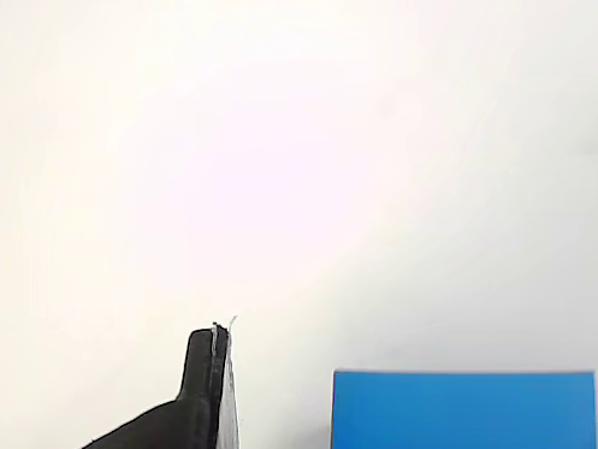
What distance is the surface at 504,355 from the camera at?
0.188 m
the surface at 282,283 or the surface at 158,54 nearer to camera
the surface at 282,283
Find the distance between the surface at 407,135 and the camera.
0.215 m
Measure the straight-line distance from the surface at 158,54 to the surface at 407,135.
0.075 m
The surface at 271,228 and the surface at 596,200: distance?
0.084 m
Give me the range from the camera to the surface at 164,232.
0.208 m
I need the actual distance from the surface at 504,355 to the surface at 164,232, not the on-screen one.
0.089 m
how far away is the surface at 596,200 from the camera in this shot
0.203 m
